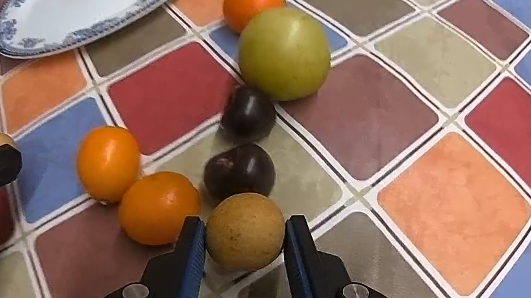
(1) Say which is more distant from the camera: the tan round fruit @ (246, 224) or the larger yellow-green fruit @ (284, 54).
Solution: The larger yellow-green fruit is further.
(2) Can you tell me whether the blue-and-white plate or the tangerine @ (154, 207) is closer to the camera?
Solution: The tangerine is nearer.
(3) What's the length of the vector from the tangerine @ (154, 207) to the blue-and-white plate @ (60, 11)? (in inches)
Solution: Estimated: 9.4 in.
(4) Is the larger yellow-green fruit @ (284, 54) more than 3 in in width?
Solution: no
